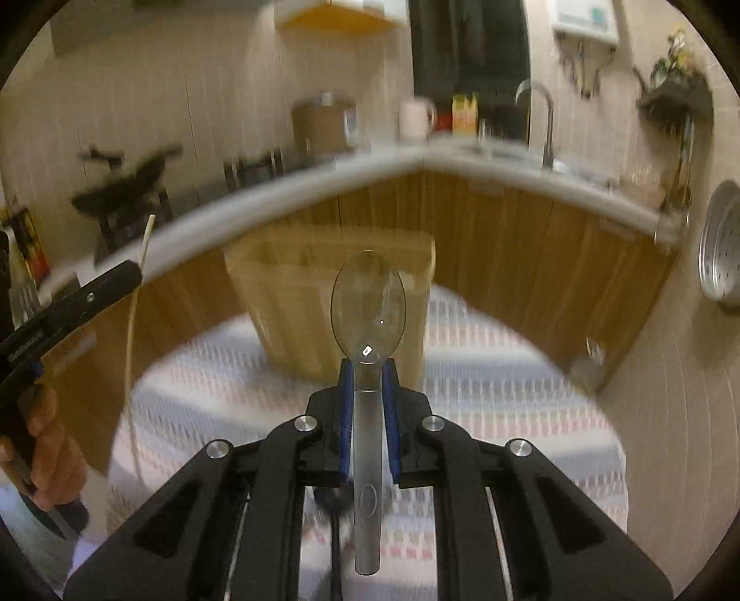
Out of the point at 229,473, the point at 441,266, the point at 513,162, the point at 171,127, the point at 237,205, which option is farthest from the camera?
the point at 441,266

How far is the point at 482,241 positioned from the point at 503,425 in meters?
0.907

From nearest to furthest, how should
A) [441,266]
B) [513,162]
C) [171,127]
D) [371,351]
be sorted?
[371,351] → [171,127] → [513,162] → [441,266]

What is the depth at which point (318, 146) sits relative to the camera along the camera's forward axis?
0.945m

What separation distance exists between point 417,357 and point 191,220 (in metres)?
0.539

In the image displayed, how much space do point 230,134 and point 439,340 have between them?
1122 millimetres

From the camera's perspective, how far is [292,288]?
0.767ft

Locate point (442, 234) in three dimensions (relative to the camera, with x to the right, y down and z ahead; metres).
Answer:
(0.304, -0.280, 1.136)

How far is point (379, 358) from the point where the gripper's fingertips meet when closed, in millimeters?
11

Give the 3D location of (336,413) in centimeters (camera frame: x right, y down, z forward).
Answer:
(-1.0, 3.6, 8.6)

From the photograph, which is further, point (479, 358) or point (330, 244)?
point (479, 358)

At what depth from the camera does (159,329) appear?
480mm

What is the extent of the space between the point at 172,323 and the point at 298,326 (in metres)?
0.427

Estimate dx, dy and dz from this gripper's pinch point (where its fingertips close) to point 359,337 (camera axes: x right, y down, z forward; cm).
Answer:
(-0.6, -1.9, 0.5)

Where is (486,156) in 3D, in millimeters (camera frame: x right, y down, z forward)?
(465, -580, 962)

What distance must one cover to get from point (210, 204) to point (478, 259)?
966mm

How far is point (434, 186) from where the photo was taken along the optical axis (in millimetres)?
1034

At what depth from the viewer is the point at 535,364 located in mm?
304

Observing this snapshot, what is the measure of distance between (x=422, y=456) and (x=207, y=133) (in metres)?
1.213

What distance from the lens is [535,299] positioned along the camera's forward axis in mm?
991

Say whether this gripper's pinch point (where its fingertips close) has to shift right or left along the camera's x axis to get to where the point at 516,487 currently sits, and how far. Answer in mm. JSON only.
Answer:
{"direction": "right", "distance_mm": 37}

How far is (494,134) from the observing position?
1.244m

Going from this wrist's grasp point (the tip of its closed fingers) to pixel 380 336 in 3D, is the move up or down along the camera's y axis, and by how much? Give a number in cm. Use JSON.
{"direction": "up", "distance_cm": 2.0}

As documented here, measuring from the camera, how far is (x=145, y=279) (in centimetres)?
41.6

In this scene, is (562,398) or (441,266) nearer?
(562,398)

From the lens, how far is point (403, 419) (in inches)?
3.38
